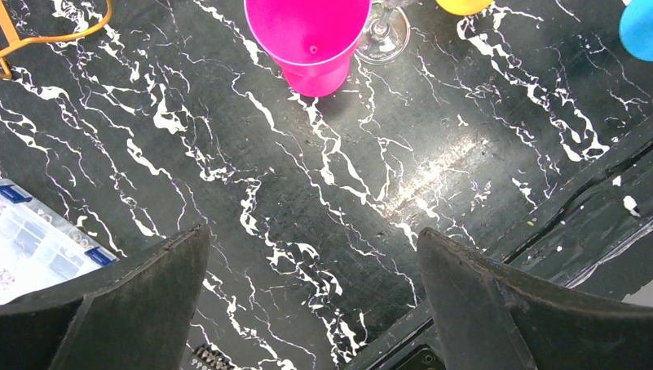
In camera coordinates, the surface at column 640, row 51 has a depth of 384mm.
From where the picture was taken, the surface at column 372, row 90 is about 393mm away.
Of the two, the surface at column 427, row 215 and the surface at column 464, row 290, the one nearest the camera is the surface at column 464, row 290.
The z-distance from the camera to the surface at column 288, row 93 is 394mm.
